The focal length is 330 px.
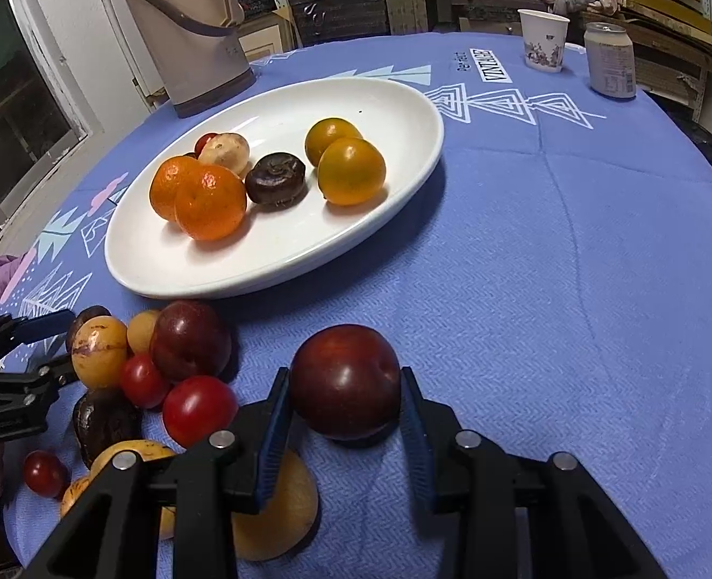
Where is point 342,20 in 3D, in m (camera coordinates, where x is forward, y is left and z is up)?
(1.051, 0.044, 1.132)

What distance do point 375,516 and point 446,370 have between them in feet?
0.211

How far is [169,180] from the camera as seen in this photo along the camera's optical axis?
18.9 cm

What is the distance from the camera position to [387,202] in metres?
0.142

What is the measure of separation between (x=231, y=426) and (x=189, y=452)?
1.6 centimetres

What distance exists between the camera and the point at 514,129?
22.9 cm

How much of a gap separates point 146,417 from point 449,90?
1.253ft

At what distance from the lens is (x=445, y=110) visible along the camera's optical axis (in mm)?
264

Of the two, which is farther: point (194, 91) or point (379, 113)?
point (194, 91)

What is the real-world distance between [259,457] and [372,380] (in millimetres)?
42

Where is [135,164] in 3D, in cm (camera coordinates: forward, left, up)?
(38.1, 32.2, 18.6)

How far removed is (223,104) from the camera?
1.458 feet

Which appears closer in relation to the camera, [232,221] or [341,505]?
[341,505]

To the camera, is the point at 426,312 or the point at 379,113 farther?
the point at 379,113

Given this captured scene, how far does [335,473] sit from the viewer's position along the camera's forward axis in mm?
112

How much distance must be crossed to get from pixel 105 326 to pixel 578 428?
0.226m

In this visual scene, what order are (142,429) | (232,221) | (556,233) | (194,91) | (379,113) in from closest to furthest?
(142,429) → (556,233) → (232,221) → (379,113) → (194,91)

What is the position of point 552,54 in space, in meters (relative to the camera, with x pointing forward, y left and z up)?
(0.294, -0.263, 0.311)

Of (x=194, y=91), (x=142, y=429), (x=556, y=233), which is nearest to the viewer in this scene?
(x=142, y=429)

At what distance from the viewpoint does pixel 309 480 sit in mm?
99

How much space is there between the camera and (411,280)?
0.160 m

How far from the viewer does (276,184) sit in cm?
19.1

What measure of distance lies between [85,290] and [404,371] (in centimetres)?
28.0
